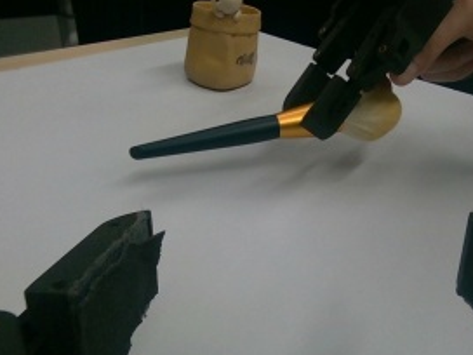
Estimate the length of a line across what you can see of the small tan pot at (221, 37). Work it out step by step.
Physical size: about 7.1 cm
Opposite edges: (189, 42), (256, 51)
Apparent size = sqrt((256 - 189)^2 + (51 - 42)^2) = 68 px
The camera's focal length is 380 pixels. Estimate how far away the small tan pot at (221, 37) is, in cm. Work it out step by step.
Distance from the camera = focal length * physical size / apparent size = 380 * 7.1 / 68 = 39.7 cm
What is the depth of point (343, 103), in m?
0.246
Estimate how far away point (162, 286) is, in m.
0.196
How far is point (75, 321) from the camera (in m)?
0.061
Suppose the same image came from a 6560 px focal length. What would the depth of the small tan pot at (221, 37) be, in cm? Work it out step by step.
Distance from the camera = focal length * physical size / apparent size = 6560 * 7.1 / 68 = 684.9 cm
